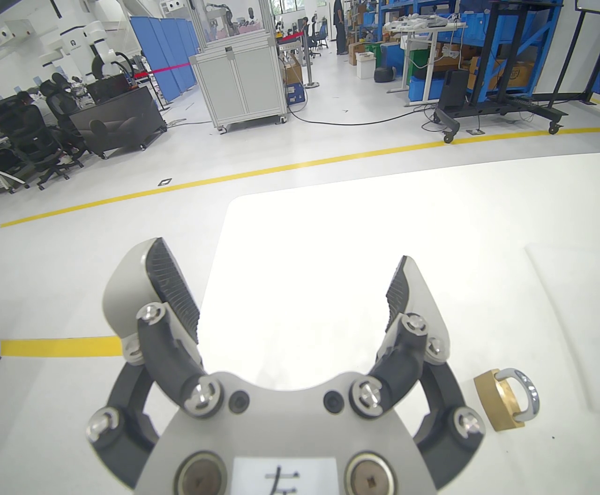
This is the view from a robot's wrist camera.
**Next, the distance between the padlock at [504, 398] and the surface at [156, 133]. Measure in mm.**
Around 4248 mm.

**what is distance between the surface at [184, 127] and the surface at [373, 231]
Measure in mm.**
About 3945 mm apart.

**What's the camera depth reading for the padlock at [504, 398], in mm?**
162 mm from the camera.

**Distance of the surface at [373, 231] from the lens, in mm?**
Maybe 343 mm.

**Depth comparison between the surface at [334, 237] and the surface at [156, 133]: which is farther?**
the surface at [156, 133]

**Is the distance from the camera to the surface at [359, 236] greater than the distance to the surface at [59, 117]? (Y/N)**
N

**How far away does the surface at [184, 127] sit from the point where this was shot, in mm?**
The depth is 3362 mm.

